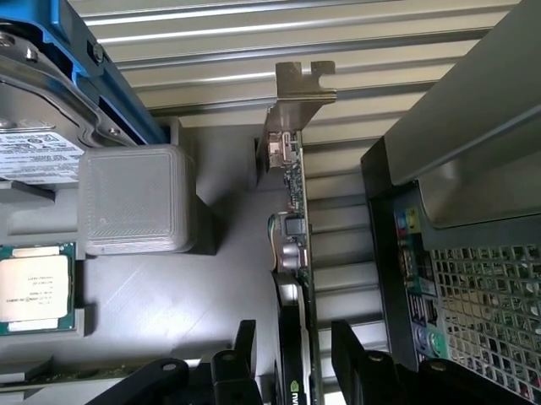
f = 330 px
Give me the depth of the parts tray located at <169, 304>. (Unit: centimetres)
about 21.6 centimetres
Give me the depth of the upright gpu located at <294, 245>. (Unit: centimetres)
about 14.6 centimetres
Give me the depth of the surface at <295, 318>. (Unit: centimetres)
about 13.9 centimetres
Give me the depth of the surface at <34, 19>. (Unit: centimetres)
about 8.0 centimetres
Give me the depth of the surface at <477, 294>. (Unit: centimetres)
about 14.0 centimetres
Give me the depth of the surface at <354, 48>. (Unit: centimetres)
about 25.5 centimetres
